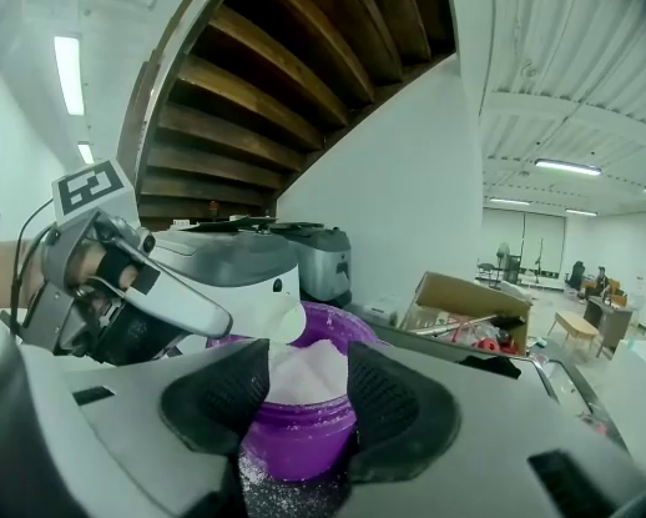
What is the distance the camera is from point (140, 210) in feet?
3.38

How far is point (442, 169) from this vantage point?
3.516ft

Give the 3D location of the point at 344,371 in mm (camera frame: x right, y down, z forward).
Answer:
(28, 135, 210)

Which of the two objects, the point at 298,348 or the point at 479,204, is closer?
the point at 298,348

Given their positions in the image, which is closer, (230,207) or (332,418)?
(332,418)

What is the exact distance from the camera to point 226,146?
101.9 centimetres

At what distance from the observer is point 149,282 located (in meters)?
0.09

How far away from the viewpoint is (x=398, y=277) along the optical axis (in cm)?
132.3

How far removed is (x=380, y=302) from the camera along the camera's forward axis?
1112 mm

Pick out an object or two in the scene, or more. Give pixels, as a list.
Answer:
- tub (304, 432)

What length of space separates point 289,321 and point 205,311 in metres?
0.07

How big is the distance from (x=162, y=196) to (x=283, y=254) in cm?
123.0

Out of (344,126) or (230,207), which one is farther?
(230,207)

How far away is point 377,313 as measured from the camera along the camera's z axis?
0.99 meters

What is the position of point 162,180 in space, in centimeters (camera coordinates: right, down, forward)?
(-112.4, -54.9, 100.2)

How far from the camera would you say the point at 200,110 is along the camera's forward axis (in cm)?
76.6

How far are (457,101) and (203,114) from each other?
1.65 m

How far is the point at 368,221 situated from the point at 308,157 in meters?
0.78
